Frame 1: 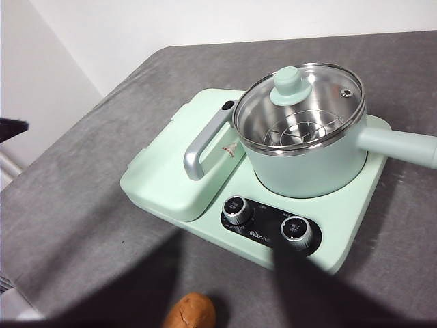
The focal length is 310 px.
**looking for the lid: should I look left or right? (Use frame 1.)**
right

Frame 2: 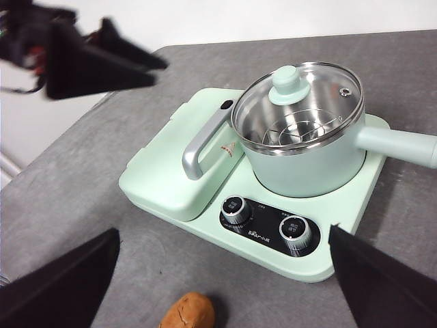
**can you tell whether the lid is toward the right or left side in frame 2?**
right

